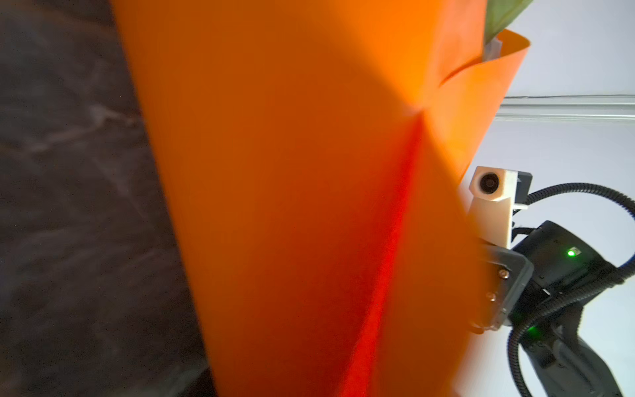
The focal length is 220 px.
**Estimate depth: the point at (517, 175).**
About 218 mm.

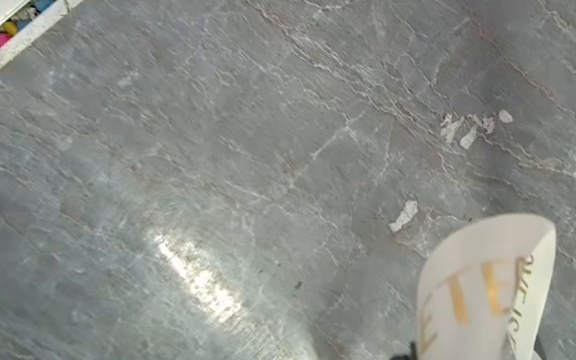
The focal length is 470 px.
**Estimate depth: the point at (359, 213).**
About 232 mm.

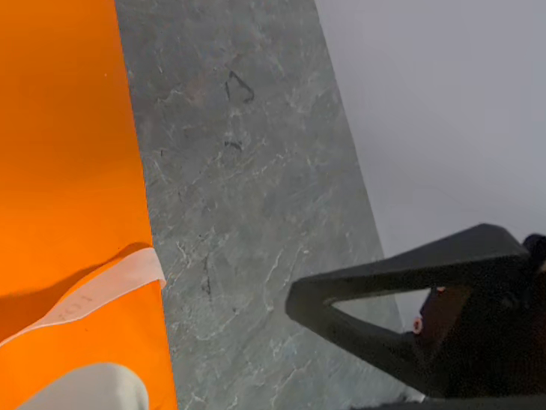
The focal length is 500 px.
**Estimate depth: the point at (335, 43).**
About 762 mm.

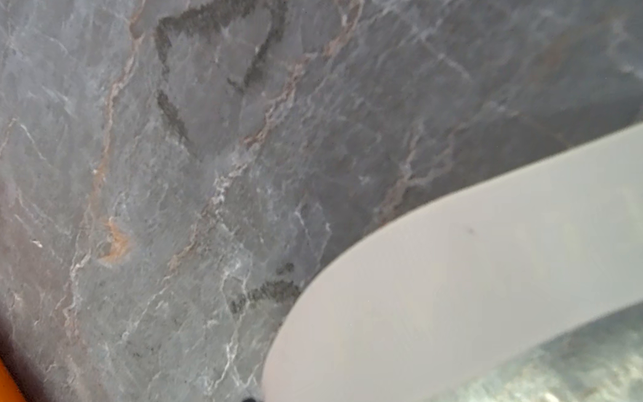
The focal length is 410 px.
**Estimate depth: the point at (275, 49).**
About 100 mm.

